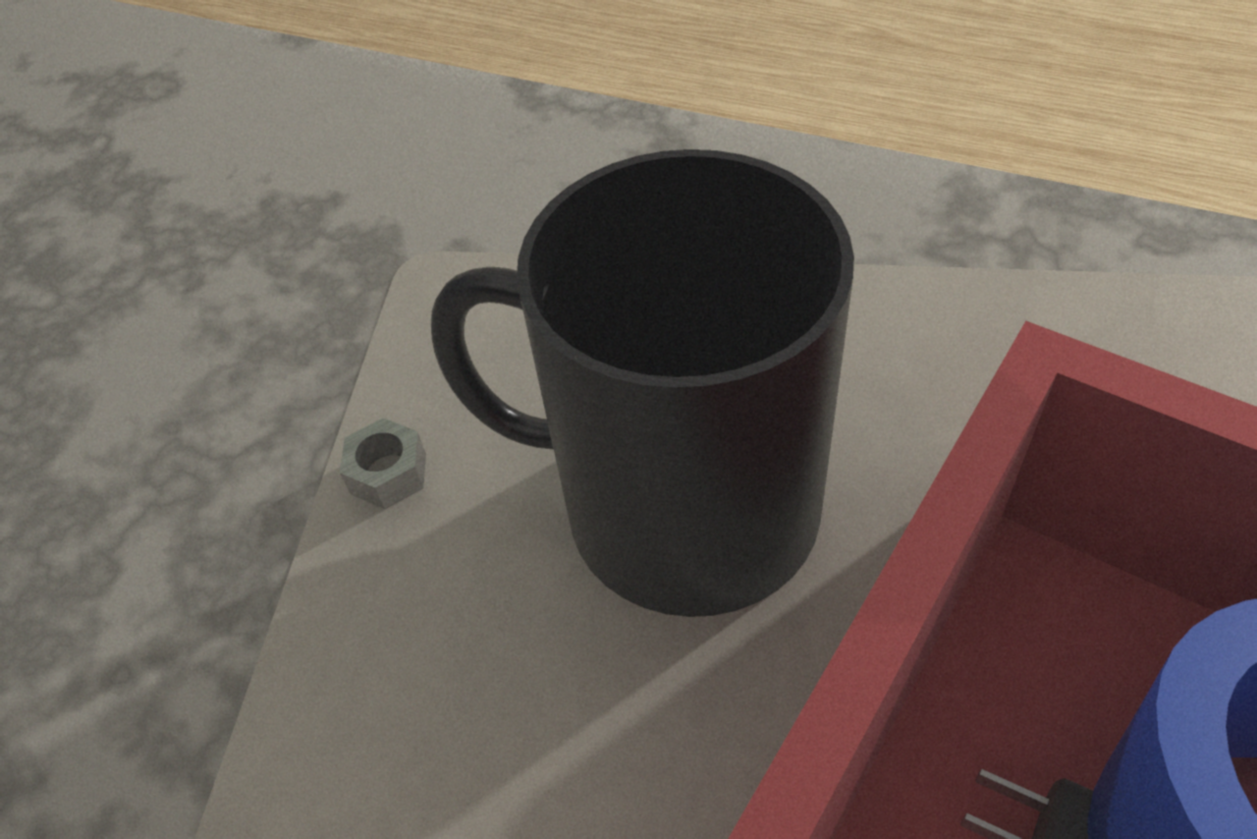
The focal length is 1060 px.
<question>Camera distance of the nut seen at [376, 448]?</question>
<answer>~0.372 m</answer>
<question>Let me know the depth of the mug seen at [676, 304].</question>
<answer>~0.336 m</answer>
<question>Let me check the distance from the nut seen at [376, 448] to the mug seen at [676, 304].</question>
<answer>~0.120 m</answer>
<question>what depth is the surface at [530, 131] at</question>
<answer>~0.486 m</answer>
